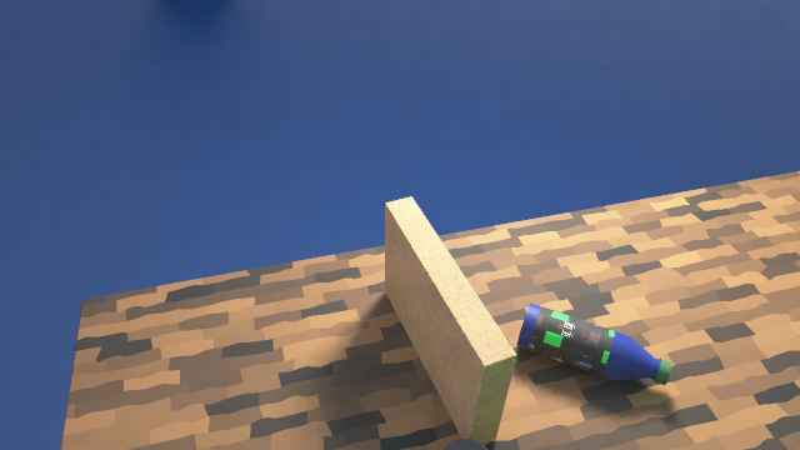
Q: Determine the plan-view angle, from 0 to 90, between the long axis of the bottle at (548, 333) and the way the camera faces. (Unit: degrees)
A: 67°
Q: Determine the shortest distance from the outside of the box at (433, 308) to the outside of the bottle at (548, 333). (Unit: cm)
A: 8.1 centimetres
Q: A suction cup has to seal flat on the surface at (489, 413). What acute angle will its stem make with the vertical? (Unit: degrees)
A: 90°
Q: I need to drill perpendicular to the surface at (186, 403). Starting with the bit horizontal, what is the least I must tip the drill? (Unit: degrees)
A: 90°
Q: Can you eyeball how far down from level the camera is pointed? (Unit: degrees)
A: 43°
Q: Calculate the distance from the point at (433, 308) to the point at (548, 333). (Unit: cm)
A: 17.1 centimetres
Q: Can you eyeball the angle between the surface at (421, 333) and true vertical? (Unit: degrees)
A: 0°
